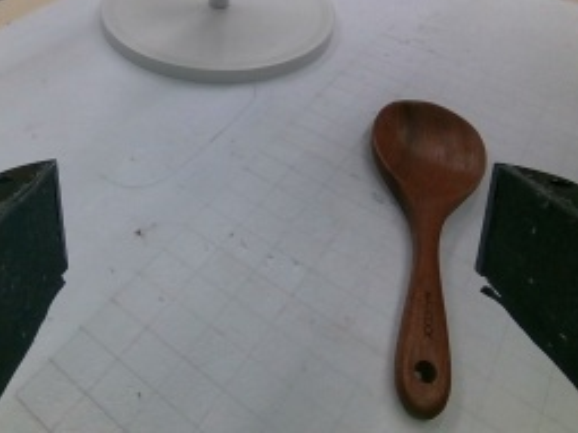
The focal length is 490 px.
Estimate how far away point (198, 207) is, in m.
0.29
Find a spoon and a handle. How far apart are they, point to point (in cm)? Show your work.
Spoon: pixel (427, 143), depth ≈ 32.5 cm
Handle: pixel (425, 370), depth ≈ 22.3 cm
Offset across the image ≈ 11.5 cm
Depth offset = 32.5 - 22.3 = 10.2 cm
Distance = √(offset across the image² + depth offset²) = √(11.5² + 10.2²) = 15.4 cm
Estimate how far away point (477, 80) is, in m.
0.40
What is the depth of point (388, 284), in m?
0.26
